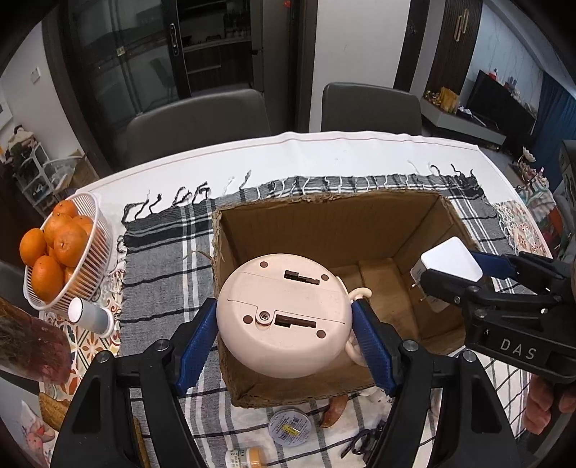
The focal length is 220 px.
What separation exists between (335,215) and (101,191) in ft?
1.868

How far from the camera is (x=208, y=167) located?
431 millimetres

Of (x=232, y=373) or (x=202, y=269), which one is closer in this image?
(x=232, y=373)

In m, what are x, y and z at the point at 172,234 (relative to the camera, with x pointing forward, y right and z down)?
(0.340, -0.190, -0.017)

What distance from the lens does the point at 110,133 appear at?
103.5 centimetres

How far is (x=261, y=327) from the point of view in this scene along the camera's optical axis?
9.2cm

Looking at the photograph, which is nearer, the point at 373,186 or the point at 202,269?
the point at 202,269

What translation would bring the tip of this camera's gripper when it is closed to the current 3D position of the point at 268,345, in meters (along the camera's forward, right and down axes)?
(-0.044, -0.007, 0.008)

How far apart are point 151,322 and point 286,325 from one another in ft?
0.866

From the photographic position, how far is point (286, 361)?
0.279 ft

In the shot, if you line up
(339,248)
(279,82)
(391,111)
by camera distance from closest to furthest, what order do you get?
(339,248) < (391,111) < (279,82)

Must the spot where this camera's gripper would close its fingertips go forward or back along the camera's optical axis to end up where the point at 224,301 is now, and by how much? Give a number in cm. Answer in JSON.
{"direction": "back", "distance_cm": 2.9}

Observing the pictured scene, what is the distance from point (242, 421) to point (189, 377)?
0.213 metres

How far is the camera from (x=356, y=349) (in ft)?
0.328

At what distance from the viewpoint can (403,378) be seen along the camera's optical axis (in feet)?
0.193

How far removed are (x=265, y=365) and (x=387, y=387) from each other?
0.169ft

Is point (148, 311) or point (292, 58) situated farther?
point (292, 58)

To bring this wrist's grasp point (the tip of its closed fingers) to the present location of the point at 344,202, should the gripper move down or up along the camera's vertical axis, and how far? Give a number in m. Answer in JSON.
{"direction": "up", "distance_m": 0.070}

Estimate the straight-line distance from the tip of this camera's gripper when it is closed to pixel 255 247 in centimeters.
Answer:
9.9

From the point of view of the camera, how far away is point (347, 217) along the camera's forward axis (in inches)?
7.92

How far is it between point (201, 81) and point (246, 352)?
10.977 ft

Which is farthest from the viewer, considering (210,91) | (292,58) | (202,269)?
(210,91)

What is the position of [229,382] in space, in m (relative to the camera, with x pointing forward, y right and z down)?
(0.108, -0.032, 0.080)

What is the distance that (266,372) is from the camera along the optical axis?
87 millimetres

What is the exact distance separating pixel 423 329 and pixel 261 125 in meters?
0.527

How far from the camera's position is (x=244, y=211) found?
0.174 metres

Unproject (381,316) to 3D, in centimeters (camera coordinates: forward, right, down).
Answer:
(26.4, 12.7, 9.6)
